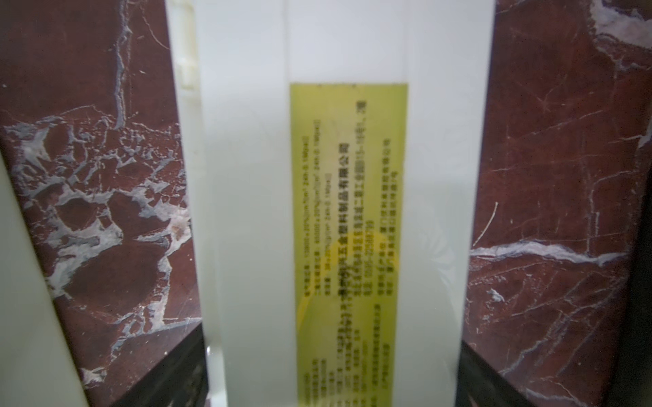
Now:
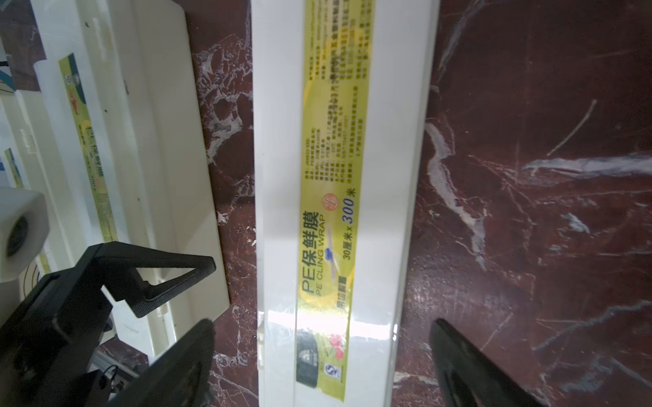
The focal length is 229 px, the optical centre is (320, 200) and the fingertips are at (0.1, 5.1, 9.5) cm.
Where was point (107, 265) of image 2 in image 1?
out of view
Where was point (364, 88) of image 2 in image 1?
[390, 306]
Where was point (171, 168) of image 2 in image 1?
out of view
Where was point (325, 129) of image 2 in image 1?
[335, 358]
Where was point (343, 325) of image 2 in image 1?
out of view
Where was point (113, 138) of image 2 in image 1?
out of view
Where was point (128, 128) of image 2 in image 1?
out of view
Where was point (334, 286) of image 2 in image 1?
out of view
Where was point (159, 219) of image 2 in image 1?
out of view
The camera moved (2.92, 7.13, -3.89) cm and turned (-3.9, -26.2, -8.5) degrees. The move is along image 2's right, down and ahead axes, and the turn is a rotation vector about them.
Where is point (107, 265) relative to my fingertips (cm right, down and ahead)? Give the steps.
In image 1: out of view, so can't triangulate
Estimated depth ≈ 17.3 cm
Right of the camera ≈ -16.1 cm
Down from the camera ≈ 4.6 cm
From the fingertips = (right, down, depth) - fingertips = (-16.1, 4.6, 17.3) - (0.1, 5.1, 9.5) = (-16.2, -0.5, 7.8) cm
Would the fingertips close on that exact spot? no
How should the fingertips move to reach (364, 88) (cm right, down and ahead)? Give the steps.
In image 1: (390, 306)
Lens distortion: small
Without the rotation = (390, 306) rotated by (3.9, 26.2, 8.5) degrees = (506, 334)
Disparity in y = 334 - 88 = 246 px
Pixels from centre = 334 - 200 = 134 px
Depth = (focal length * move down - pixels from centre * move ahead) / disparity = (229 * 7.13 - 134 * (-3.89)) / 246 = (1632.77 - (-521.26)) / 246 = 2154.03 / 246 = 8.8 cm
Right of the camera ≈ 1.7 cm
Down from the camera ≈ -4.0 cm
From the fingertips = (right, down, depth) - fingertips = (1.7, -4.0, 8.8) - (0.1, 5.1, 9.5) = (1.6, -9.1, -0.7) cm
Would the fingertips close on that exact spot? no
